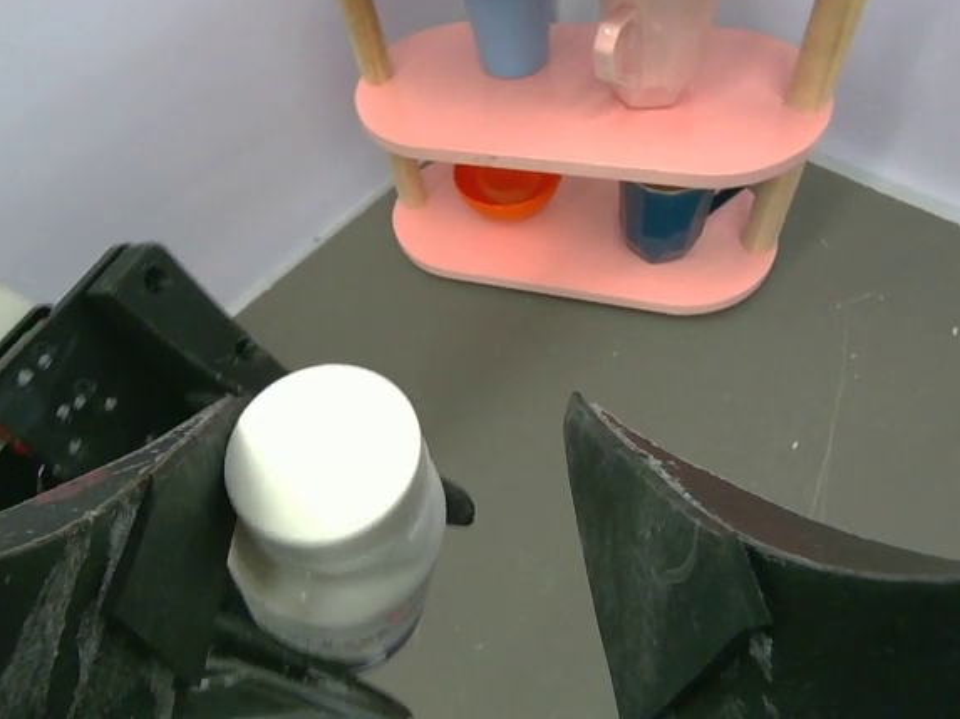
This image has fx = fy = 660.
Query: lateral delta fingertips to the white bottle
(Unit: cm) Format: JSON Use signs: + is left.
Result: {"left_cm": 1.4}
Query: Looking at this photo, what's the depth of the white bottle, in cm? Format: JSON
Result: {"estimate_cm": 12.2}
